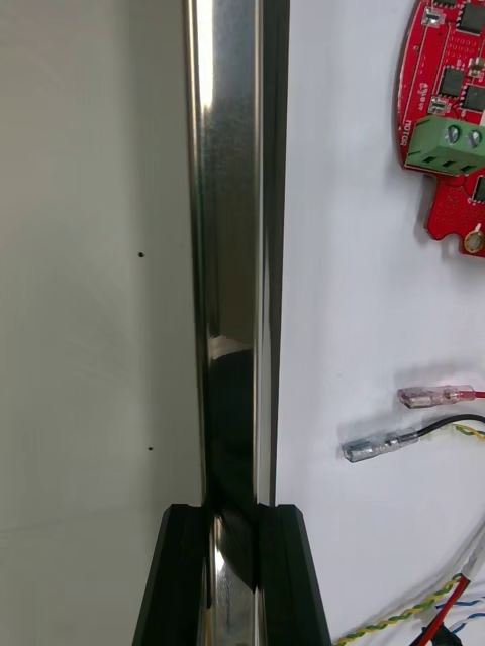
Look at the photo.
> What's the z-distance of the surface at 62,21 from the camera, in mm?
~93 mm
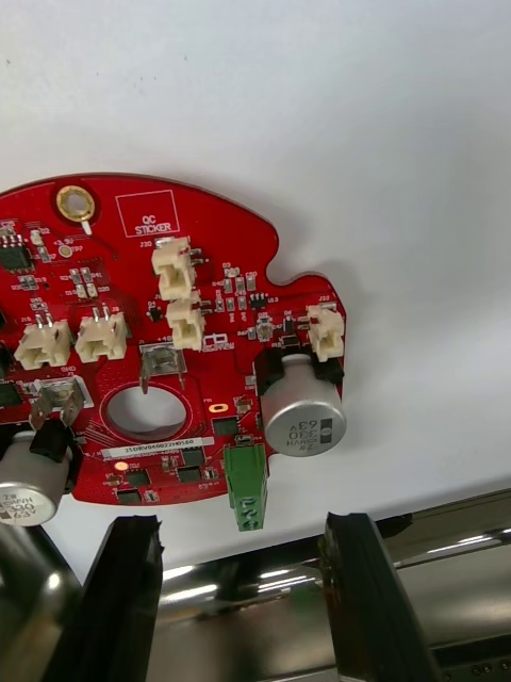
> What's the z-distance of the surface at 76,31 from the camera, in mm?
~71 mm
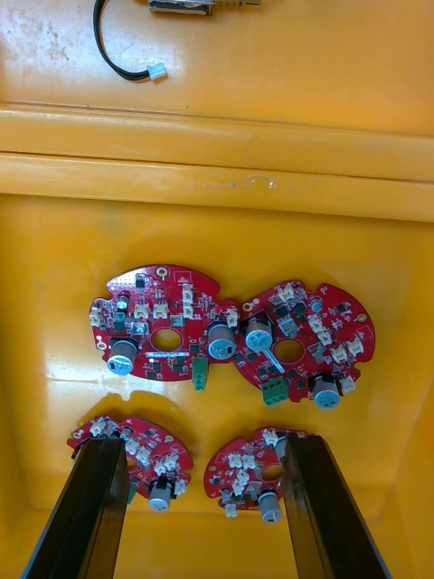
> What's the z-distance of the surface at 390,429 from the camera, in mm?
~265 mm
